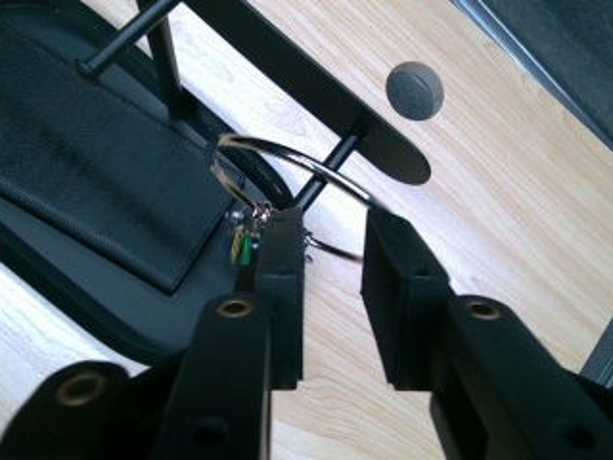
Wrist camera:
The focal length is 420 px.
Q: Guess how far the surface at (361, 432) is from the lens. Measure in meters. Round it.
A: 0.31 meters
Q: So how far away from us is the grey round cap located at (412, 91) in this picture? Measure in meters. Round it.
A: 0.34 meters
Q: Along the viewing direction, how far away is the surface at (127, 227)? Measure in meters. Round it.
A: 0.27 meters
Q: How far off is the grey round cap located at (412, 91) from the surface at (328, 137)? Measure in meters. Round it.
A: 0.08 meters
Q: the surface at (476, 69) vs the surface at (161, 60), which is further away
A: the surface at (476, 69)
